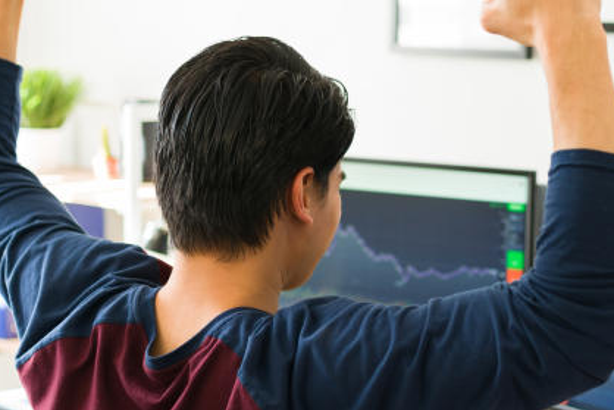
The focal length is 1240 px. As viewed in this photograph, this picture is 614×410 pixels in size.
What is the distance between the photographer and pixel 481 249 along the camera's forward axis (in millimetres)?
2010

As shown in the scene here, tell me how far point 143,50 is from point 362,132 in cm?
64

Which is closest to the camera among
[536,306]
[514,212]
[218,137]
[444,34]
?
[536,306]

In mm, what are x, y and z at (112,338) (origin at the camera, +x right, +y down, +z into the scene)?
(-174, 121, 1142)

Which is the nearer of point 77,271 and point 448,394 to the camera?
point 448,394

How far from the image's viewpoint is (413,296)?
209 cm

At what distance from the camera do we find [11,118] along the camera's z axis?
1.44 m

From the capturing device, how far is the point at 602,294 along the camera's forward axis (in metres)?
0.89

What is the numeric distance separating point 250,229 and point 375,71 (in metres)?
1.48

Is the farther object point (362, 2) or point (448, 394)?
point (362, 2)

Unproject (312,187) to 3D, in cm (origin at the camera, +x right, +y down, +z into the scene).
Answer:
(1, -2, 112)

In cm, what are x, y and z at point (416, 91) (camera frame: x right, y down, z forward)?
(22, -23, 248)

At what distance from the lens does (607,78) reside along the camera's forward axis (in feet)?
3.05

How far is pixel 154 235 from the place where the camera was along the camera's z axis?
2.13m

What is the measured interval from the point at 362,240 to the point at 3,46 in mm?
872

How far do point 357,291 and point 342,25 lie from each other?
67cm

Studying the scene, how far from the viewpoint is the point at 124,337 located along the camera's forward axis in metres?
1.14

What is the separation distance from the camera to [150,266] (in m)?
1.27

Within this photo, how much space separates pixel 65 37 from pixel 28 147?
1.41ft

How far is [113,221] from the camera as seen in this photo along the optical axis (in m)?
2.97

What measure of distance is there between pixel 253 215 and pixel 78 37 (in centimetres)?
210

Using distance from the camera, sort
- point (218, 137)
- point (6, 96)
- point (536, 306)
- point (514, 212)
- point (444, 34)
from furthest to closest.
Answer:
point (444, 34) → point (514, 212) → point (6, 96) → point (218, 137) → point (536, 306)

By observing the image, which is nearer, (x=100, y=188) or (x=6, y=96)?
(x=6, y=96)
